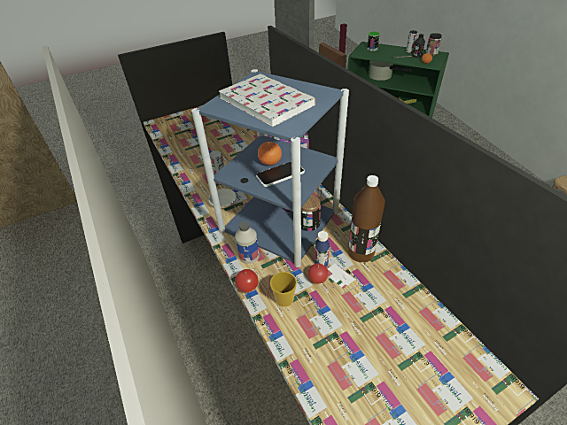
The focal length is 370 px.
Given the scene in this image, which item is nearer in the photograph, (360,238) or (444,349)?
(444,349)

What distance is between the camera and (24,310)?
2.227 m

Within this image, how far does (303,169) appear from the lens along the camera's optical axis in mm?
1168

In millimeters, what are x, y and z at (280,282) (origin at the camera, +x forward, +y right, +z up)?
(1110, -9, -209)

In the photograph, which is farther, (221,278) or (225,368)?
(221,278)

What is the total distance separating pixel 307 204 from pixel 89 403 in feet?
4.989

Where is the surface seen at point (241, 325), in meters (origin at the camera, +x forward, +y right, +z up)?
(2.099, -0.236, -0.634)

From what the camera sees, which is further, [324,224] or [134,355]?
[324,224]

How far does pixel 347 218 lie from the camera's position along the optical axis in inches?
53.51

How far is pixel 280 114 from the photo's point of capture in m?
0.932

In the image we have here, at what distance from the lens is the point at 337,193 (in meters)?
1.308

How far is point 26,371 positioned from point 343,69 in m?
2.174

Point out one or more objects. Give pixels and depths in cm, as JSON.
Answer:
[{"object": "jar", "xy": [311, 214], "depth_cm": 124.5}, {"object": "bottle", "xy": [366, 221], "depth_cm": 108.2}, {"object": "bowl", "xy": [224, 197], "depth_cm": 146.1}, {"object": "cup", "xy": [283, 286], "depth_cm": 112.2}]

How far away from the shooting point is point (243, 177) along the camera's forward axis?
1164mm

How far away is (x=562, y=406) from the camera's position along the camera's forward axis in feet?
5.683

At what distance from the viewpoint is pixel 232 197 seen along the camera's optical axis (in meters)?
1.450

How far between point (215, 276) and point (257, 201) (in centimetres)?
107.4

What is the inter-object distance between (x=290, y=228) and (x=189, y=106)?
105.9 cm
